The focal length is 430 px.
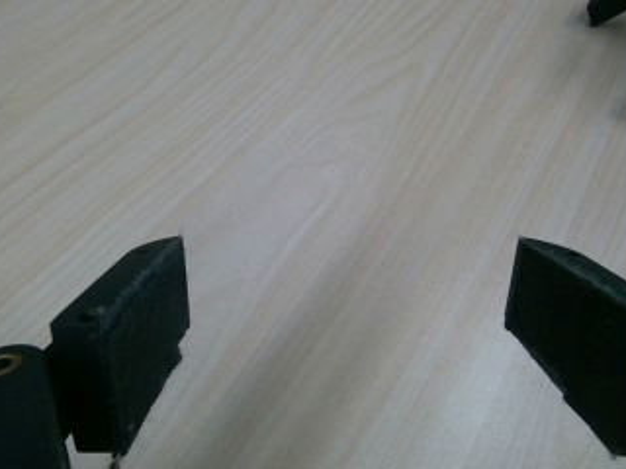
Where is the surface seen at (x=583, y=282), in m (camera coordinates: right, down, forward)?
(0.048, 0.009, 0.075)

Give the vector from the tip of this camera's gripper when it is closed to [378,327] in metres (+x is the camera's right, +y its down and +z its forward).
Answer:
(0.023, 0.038, 0.093)

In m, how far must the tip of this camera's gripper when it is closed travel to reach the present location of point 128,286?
0.058

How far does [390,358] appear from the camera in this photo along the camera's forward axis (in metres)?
0.200

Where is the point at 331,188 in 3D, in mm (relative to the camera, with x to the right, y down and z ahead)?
(11, -26, 241)

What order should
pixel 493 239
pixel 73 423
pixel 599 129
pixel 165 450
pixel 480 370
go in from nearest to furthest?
1. pixel 73 423
2. pixel 165 450
3. pixel 480 370
4. pixel 493 239
5. pixel 599 129

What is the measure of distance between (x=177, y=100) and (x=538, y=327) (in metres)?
0.242

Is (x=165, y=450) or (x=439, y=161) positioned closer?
(x=165, y=450)

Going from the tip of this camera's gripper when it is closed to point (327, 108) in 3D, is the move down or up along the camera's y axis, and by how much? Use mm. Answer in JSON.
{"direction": "up", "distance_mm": 87}

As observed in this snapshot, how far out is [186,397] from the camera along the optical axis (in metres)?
0.186

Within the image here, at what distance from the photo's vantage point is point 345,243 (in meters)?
0.226

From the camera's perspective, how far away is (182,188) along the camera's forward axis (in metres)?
0.234

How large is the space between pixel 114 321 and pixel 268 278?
0.487ft

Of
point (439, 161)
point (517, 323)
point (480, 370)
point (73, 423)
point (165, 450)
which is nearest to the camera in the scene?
point (73, 423)

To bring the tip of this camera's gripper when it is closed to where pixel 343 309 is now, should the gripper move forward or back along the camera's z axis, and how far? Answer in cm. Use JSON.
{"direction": "forward", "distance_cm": 9.6}

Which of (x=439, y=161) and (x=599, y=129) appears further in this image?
(x=599, y=129)

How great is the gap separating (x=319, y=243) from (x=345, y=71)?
13.1 centimetres

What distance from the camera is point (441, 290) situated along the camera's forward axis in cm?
21.8

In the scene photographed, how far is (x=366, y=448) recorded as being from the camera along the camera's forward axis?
0.182m

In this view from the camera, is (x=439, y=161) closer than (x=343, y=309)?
No

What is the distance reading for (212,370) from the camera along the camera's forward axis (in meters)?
0.192

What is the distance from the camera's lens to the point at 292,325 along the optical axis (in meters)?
0.204

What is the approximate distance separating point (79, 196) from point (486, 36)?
29.7cm

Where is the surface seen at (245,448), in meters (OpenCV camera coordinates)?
(-0.028, 0.091, 0.178)

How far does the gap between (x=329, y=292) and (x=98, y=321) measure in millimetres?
156

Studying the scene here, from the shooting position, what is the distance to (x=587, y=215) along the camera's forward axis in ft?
0.807

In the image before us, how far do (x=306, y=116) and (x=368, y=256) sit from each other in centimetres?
10.0
